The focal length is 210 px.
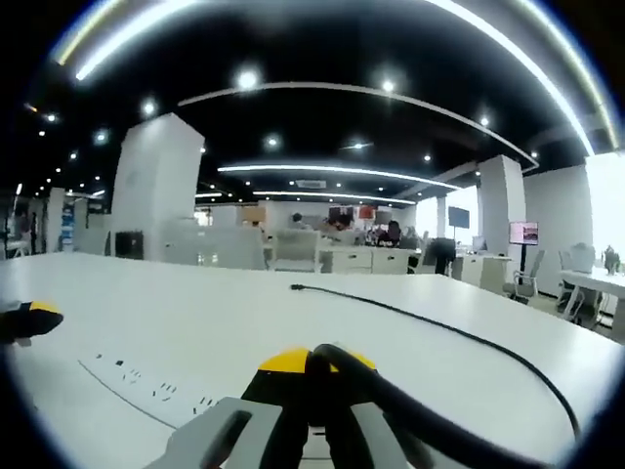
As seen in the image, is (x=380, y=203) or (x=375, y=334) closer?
(x=375, y=334)

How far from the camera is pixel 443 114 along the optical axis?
2.169 m

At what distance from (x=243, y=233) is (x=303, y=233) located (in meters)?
0.987

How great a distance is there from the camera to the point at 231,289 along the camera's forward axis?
45.1cm

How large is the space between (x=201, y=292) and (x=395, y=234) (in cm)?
360.7

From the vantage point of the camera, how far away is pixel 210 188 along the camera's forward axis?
5.079 m

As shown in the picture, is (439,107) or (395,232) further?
(395,232)

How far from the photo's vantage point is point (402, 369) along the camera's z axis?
17.6cm

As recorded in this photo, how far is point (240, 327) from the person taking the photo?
10.54 inches

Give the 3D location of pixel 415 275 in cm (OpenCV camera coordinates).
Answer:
(37.5, 10.3, 70.7)

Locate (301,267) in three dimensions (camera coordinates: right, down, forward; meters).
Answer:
(-0.134, 0.189, 1.983)

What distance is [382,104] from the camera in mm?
2364

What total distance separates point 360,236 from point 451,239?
4.855 ft

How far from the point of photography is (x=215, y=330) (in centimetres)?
24.6

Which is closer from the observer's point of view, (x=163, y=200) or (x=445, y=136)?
(x=163, y=200)

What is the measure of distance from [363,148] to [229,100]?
9.250 feet

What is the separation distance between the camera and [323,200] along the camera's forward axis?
5314mm

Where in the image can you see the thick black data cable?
(430, 430)
